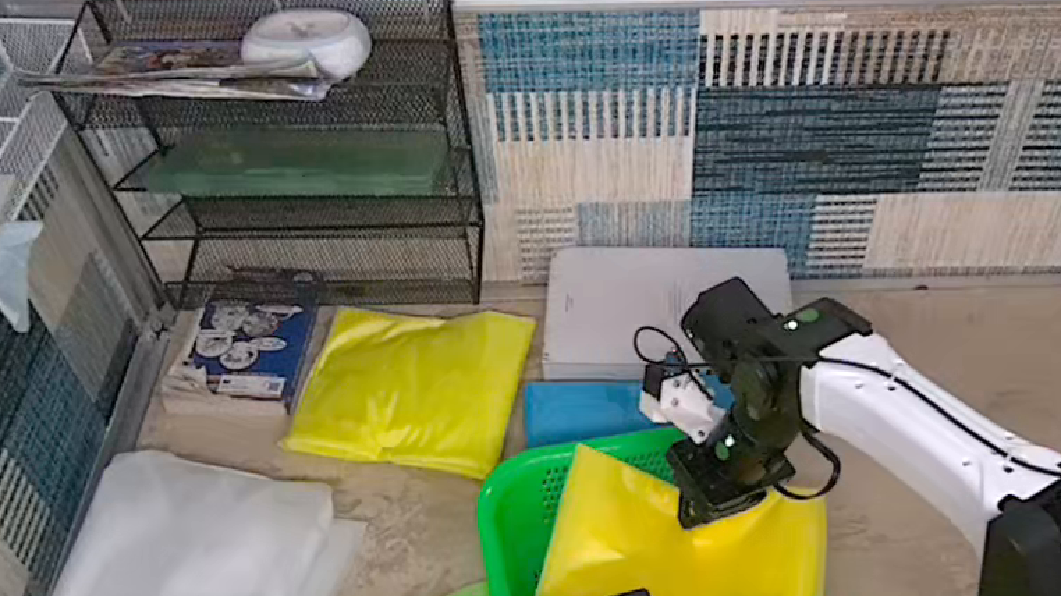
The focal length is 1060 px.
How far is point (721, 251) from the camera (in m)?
1.233
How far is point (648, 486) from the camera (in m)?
0.953
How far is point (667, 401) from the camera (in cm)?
90.9
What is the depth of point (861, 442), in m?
0.685
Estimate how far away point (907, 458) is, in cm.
65.1
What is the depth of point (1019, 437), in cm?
62.5
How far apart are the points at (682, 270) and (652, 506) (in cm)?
35.2
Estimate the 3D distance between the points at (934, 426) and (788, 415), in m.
0.114
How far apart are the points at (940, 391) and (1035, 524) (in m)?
0.119
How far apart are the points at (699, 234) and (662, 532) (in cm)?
42.6
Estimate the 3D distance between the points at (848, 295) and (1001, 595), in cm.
71.8
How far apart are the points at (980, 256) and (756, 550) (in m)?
0.543
